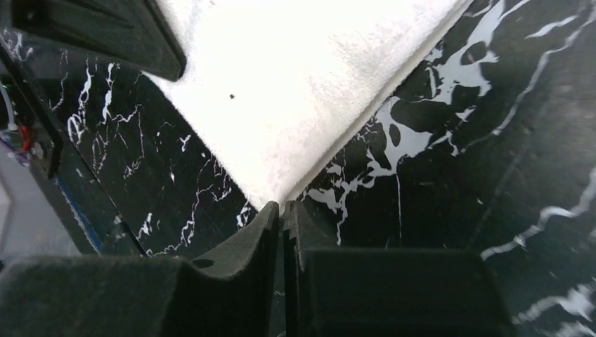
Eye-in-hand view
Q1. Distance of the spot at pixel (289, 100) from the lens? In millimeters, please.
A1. Its depth is about 154 mm.

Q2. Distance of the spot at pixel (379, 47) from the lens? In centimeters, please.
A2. Somewhere near 12.6 cm.

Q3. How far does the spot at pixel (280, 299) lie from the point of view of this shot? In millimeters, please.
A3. It's about 199 mm away.

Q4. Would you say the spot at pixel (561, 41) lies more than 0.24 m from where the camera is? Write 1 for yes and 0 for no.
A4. 0

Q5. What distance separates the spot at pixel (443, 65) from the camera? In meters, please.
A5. It's roughly 0.120 m from the lens.

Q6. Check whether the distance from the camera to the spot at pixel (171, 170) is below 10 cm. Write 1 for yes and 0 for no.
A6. 0

